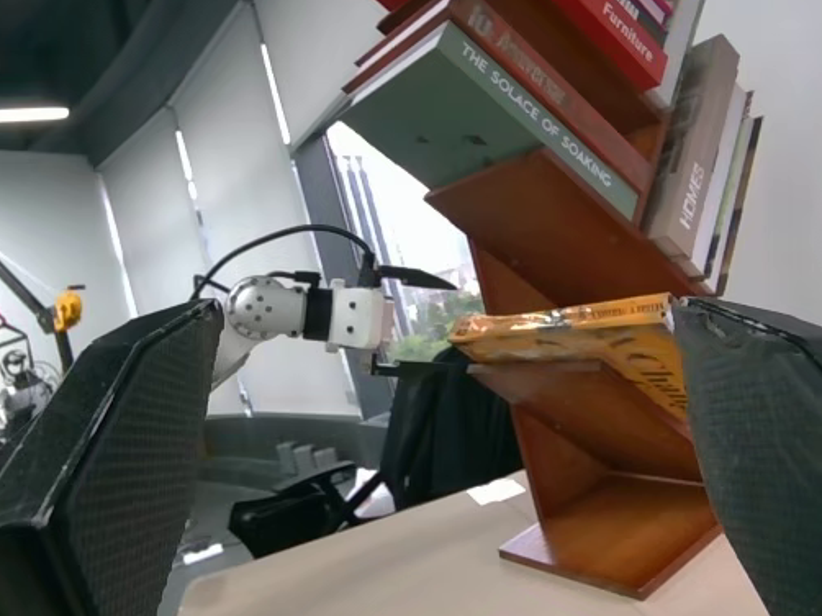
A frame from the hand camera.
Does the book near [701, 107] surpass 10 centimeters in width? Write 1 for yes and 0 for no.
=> 0
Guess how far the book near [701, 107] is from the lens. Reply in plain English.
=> Looks like 53.4 centimeters.
